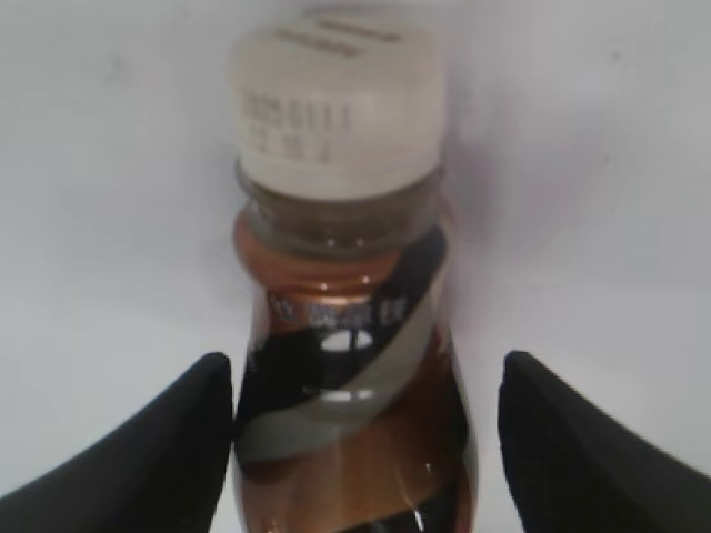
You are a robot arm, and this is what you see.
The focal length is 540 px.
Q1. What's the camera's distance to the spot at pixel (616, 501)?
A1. It's 2.8 inches away.

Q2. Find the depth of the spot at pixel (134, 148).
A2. 4.5 inches.

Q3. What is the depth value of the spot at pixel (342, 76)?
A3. 2.6 inches, roughly.

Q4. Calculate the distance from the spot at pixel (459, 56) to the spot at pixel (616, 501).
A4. Best guess: 2.9 inches.

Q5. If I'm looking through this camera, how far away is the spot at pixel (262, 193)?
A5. 3.0 inches.

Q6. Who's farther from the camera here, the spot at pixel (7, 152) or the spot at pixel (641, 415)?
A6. The spot at pixel (641, 415) is deeper.

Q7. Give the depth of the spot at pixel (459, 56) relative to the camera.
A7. Maybe 3.9 inches.

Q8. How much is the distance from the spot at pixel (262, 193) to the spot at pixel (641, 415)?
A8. Straight line: 5.4 inches.

